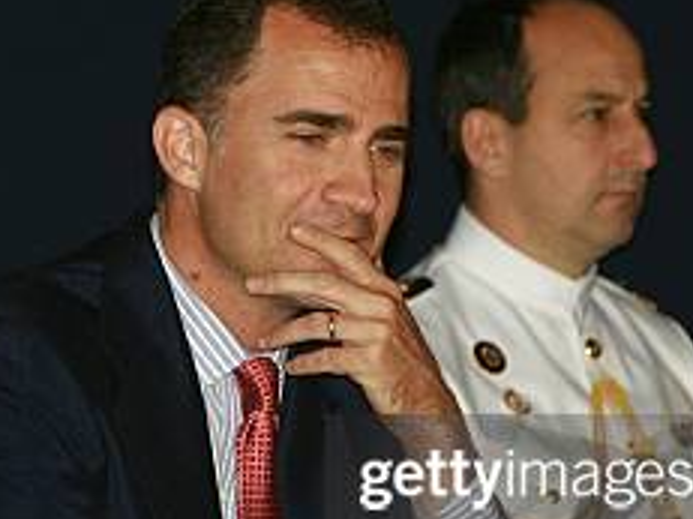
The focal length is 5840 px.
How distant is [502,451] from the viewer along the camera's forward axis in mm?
8197

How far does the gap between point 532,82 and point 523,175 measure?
0.17 meters

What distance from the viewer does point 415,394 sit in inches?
254

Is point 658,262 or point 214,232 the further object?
point 658,262

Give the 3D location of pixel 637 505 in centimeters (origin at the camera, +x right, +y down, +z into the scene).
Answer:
(41, 35, 834)

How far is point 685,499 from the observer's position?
27.9 ft

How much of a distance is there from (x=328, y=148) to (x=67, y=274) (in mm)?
361

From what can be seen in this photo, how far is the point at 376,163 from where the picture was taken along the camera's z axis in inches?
259

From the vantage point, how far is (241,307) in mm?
6511

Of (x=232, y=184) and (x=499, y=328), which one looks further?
(x=499, y=328)

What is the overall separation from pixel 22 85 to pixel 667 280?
5.47 feet

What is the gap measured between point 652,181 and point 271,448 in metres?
3.33

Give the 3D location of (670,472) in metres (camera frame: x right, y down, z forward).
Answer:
(0.47, 0.31, 8.56)

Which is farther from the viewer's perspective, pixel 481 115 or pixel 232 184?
pixel 481 115

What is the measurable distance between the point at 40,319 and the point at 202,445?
9.1 inches

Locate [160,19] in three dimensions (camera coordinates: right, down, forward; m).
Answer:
(-0.27, -0.35, 8.57)

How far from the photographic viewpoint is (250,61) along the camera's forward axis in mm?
6568

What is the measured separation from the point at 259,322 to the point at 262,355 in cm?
5

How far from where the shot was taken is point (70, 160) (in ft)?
27.7

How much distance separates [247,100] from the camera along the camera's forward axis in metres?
6.54

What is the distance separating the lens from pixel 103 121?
8495 millimetres
